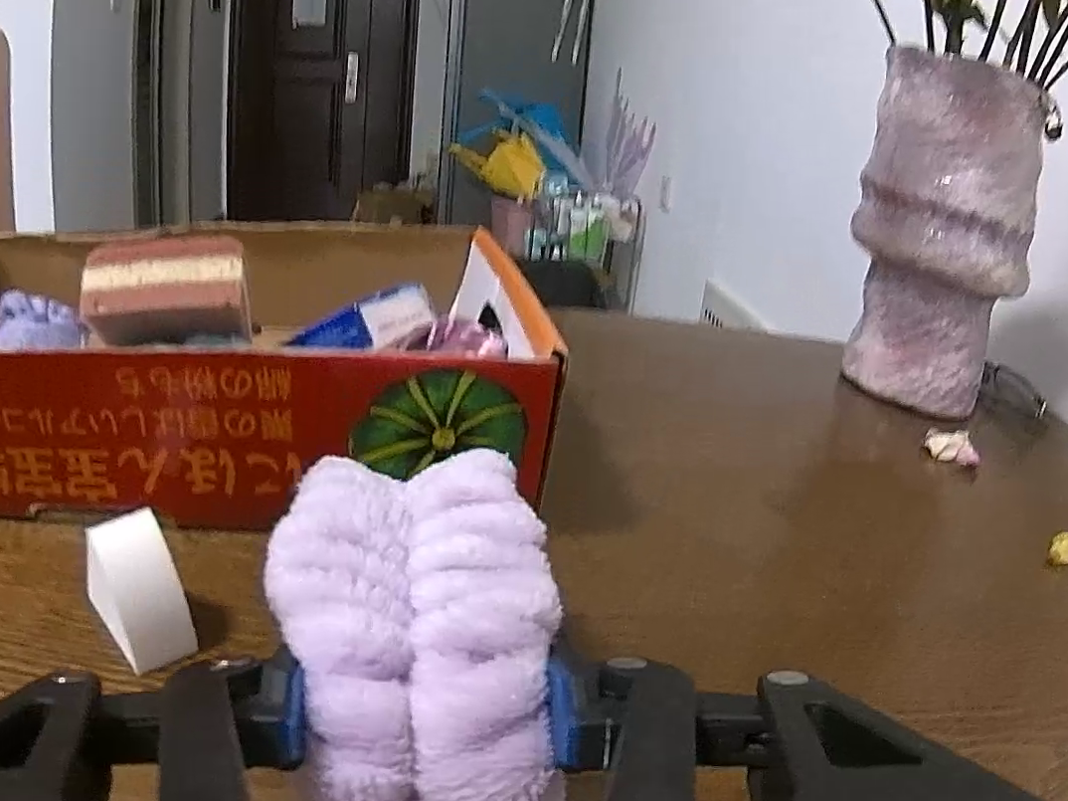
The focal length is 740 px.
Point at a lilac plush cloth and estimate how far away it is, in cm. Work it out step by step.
Pixel: (414, 600)
Edges: (292, 650), (552, 636)
Span in the image = sqrt((552 - 292)^2 + (650 - 636)^2) = 260 px
True span ≈ 4.2 cm
Depth = focal length * true span / span in the image = 740 * 4.2 / 260 = 12.0 cm
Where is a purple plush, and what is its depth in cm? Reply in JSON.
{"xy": [32, 322], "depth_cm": 32.3}
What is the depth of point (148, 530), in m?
0.197
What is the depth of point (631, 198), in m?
1.873
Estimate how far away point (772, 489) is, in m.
0.316
